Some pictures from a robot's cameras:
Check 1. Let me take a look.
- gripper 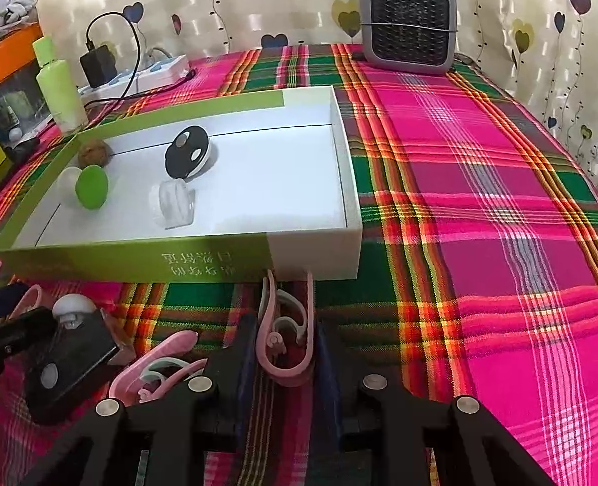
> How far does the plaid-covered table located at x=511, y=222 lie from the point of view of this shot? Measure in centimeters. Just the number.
15.8
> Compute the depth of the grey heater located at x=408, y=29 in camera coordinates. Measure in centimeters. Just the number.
28.1
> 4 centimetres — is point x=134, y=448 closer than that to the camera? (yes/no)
No
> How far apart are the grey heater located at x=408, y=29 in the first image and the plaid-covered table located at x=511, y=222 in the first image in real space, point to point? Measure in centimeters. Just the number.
26.6
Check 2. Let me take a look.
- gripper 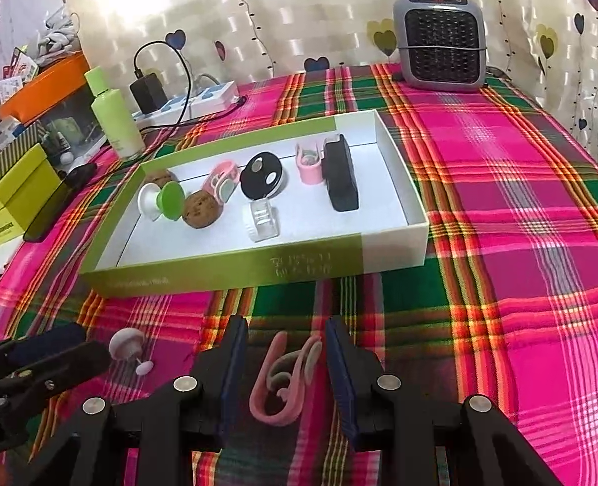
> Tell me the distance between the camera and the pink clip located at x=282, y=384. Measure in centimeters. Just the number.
13.8
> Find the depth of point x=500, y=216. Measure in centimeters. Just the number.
18.6
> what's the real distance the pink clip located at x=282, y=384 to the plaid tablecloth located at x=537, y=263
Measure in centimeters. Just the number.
16.9
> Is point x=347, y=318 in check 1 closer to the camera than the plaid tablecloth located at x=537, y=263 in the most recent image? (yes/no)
Yes
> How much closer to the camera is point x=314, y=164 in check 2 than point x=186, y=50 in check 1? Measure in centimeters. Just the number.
22.1
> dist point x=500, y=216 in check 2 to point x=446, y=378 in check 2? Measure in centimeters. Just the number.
12.6
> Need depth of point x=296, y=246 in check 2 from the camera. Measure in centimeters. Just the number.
16.3
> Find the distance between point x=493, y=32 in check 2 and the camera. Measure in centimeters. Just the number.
40.4
